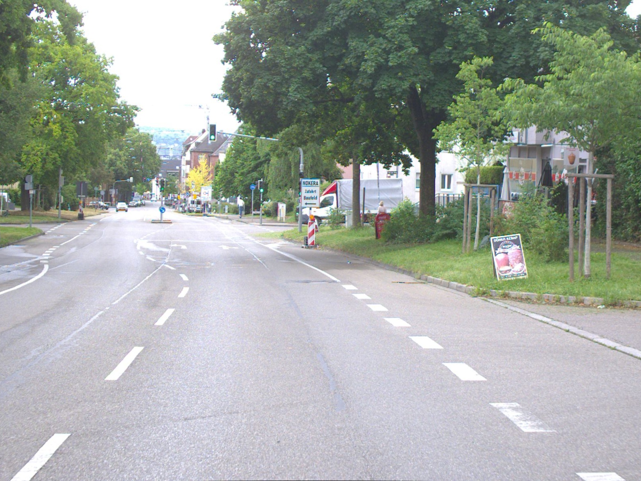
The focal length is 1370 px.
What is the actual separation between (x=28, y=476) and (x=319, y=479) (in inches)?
68.2

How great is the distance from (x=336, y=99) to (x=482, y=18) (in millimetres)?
10234

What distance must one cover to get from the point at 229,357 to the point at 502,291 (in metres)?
10.5

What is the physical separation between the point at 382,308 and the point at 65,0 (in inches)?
608

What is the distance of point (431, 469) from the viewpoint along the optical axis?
8.49 metres

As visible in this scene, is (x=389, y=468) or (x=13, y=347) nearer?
(x=389, y=468)

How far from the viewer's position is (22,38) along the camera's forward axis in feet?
128

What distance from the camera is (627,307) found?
69.8 ft

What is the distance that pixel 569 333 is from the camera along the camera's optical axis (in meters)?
17.6

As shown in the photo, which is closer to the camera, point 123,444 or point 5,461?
point 5,461

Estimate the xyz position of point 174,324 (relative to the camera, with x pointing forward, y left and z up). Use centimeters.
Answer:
(1878, 200, -114)

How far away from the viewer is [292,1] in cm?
4254

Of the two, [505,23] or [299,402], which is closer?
[299,402]

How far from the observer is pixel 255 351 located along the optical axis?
605 inches

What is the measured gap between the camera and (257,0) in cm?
4229

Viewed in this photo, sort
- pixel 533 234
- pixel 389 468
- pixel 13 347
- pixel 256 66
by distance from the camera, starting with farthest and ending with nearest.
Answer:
1. pixel 256 66
2. pixel 533 234
3. pixel 13 347
4. pixel 389 468

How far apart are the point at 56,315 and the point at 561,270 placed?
10877mm

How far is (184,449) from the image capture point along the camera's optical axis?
360 inches

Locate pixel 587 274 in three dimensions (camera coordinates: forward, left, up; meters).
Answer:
(24.98, -4.84, -0.61)

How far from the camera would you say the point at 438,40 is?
139 feet

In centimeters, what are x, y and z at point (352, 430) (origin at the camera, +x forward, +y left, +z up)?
(986, -23, -136)

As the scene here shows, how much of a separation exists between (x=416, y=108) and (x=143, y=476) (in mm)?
42348

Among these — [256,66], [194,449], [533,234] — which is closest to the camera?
[194,449]
